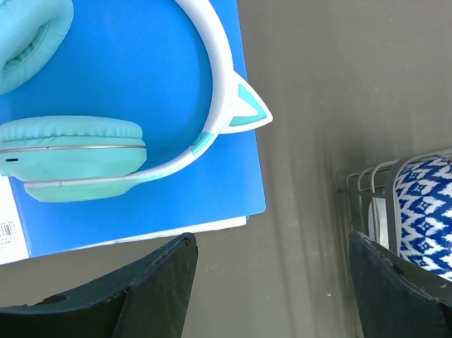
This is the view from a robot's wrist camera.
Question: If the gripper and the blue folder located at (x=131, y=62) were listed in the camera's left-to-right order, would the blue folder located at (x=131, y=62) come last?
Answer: No

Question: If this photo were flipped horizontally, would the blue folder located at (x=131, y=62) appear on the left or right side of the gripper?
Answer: Right

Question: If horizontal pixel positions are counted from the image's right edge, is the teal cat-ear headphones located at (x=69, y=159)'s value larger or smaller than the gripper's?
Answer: Larger

